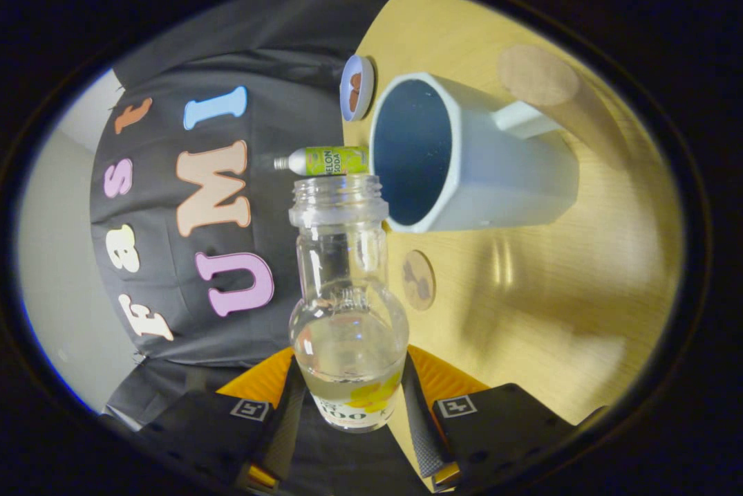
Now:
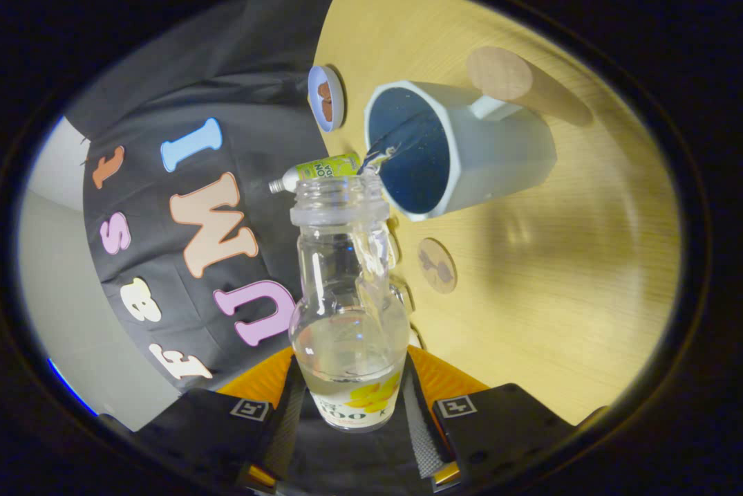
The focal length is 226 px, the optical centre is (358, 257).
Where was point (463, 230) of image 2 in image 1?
[453, 251]
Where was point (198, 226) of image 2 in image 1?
[198, 186]
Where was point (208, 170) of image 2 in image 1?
[223, 135]
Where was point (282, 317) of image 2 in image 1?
[258, 294]
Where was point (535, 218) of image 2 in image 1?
[532, 259]
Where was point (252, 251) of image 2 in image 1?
[244, 221]
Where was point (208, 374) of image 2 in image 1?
[169, 336]
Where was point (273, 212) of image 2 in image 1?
[274, 187]
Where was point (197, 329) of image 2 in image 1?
[170, 288]
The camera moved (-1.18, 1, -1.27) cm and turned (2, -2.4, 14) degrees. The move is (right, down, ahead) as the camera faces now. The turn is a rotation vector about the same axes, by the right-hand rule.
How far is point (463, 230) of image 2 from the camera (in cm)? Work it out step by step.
In image 1: (453, 251)
Lens distortion: too large to triangulate
Depth by eye ~ 23.6 cm
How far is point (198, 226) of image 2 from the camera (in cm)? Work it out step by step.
In image 1: (198, 186)
Lens distortion: too large to triangulate
Depth by eye ~ 66.5 cm
